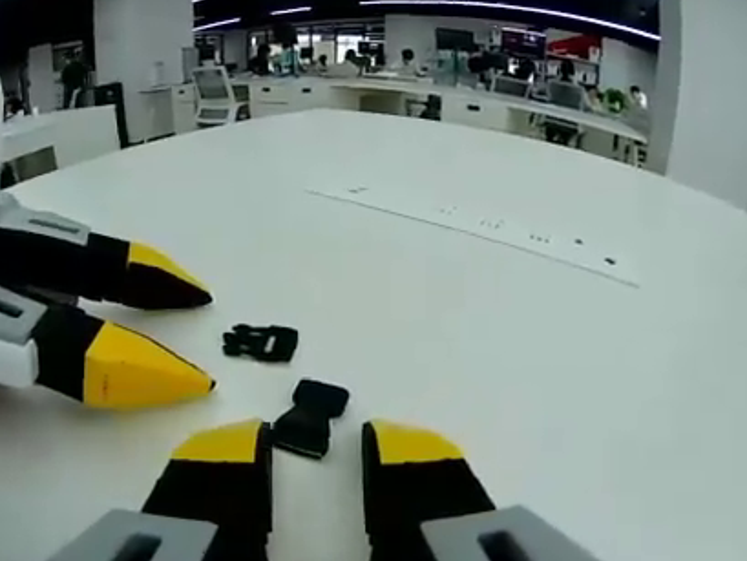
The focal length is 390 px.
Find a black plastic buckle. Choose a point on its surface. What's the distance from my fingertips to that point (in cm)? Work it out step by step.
Where the fingertips would meet: pixel (352, 417), depth ~ 12.8 cm
Black plastic buckle: pixel (274, 342), depth ~ 16.2 cm
Forward = object depth - fingertip depth = 16.2 - 12.8 = 3.4 cm
Right of the fingertips ~ -3.1 cm
Down from the fingertips ~ -2.0 cm
Straight-line distance = sqrt(forward**2 + right**2 + down**2) = sqrt(3.4**2 + (-3.1)**2 + (-2.0)**2) = 5.0 cm
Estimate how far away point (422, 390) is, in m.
0.141
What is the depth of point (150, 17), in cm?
357.3
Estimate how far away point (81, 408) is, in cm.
12.6
